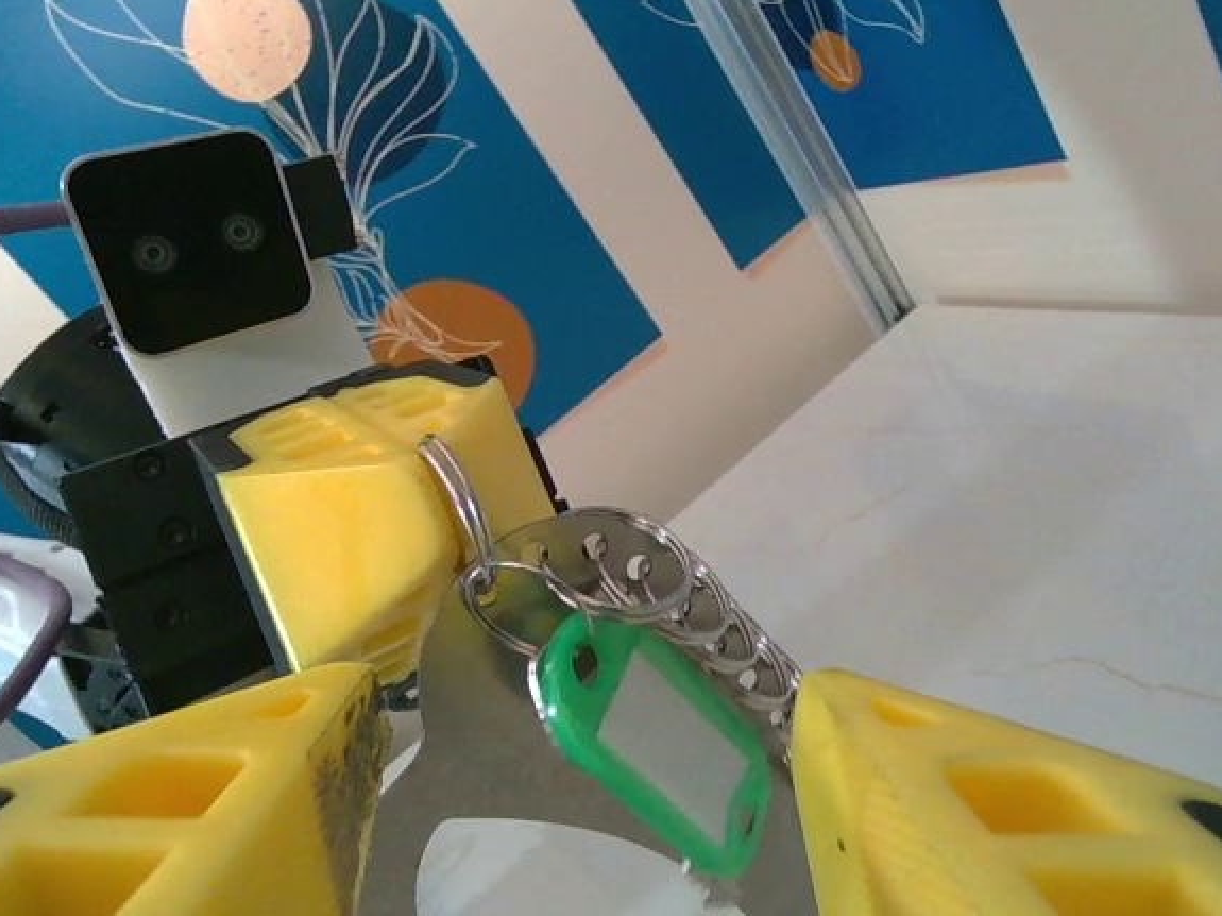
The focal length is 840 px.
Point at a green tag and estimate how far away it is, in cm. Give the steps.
Position in the image: (632, 708)
Edge pixels: (550, 639), (761, 824)
Size in the image = sqrt((761 - 550)**2 + (824 - 639)**2) = 281 px
Real size ~ 3.5 cm
Depth = focal length * real size / size in the image = 840 * 3.5 / 281 = 10.5 cm
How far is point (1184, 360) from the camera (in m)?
0.57
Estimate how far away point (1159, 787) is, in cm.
6.6
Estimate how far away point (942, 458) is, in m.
0.64
